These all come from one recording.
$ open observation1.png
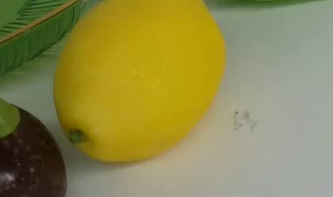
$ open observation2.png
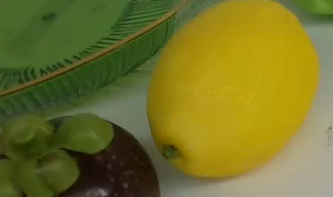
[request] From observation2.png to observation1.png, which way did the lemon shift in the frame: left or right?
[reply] Left.
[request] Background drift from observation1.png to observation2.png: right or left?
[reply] Right.
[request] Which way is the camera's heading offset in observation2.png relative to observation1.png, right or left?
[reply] Left.
